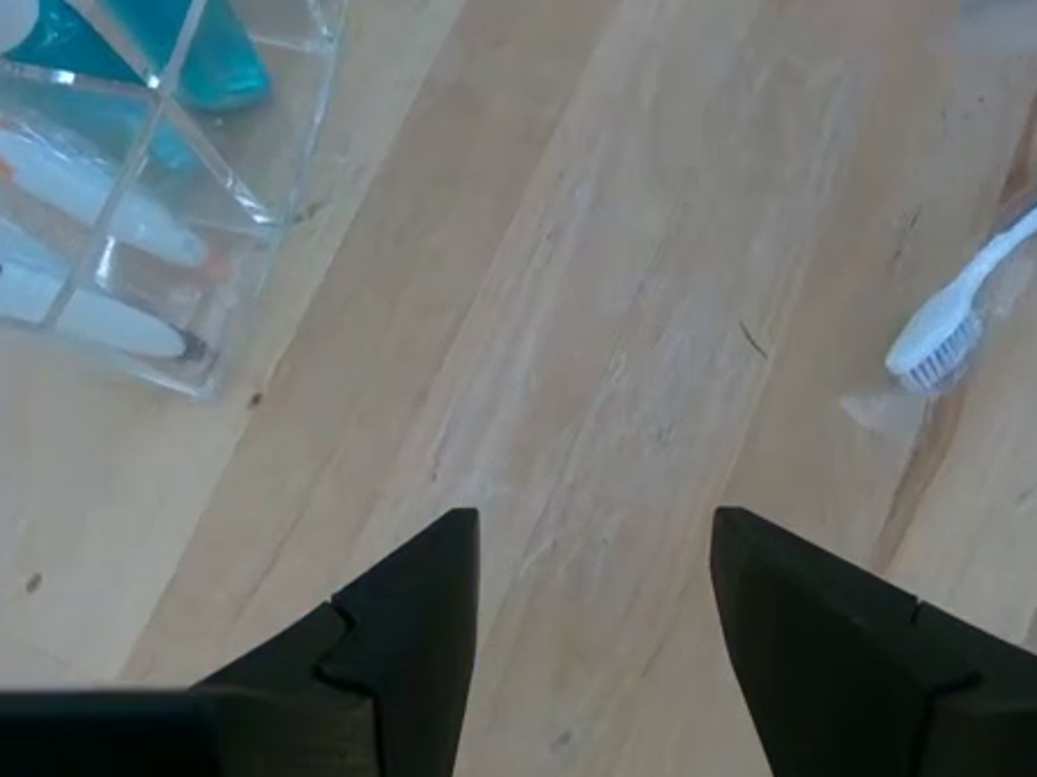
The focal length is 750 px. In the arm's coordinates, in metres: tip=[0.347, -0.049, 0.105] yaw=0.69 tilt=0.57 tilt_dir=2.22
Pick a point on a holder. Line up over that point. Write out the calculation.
Holder: pixel (60, 175)
Spot straight below the gripper: (551, 551)
Gap right in the image ≈ -0.124 m
Gap up in the image ≈ 0.090 m
Image right, in the arm's axes = (cos(yaw), sin(yaw)) = (cos(0.69), sin(0.69)) = (0.771, 0.637)
Image up, in the arm's axes = (-sin(yaw), cos(yaw)) = (-0.637, 0.771)
Move = gap right × image right + gap up × image up = -0.124 × (0.771, 0.637) + 0.090 × (-0.637, 0.771) = (-0.153, -0.010) m
Target = tip + move = (0.347, -0.049) + (-0.153, -0.010) = (0.194, -0.059) m
Distance to move = √((-0.153)² + (-0.010)²) = 0.153 m
Lined up before moving (within 0.02 m)? 0.153 ≥ 0.02, so no
